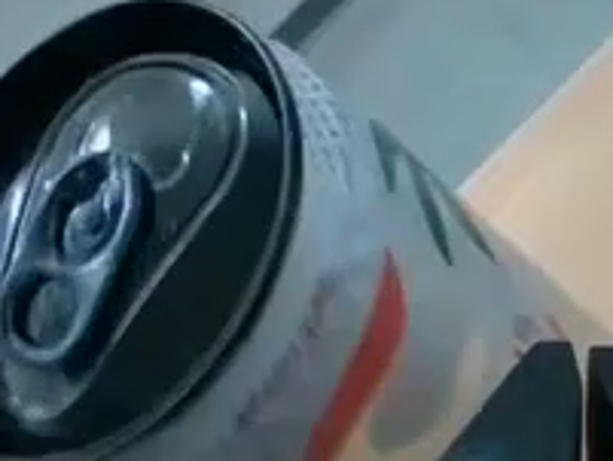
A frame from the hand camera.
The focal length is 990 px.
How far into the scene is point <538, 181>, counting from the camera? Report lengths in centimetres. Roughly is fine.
Looks like 26cm.

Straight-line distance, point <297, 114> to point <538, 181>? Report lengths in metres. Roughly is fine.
Just about 0.16m.

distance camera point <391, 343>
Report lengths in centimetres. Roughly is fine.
11cm or so.

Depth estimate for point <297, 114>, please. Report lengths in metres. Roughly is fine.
That's 0.10m.

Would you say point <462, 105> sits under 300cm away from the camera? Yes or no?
yes

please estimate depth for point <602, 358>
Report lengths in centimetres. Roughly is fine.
It's roughly 10cm from the lens.

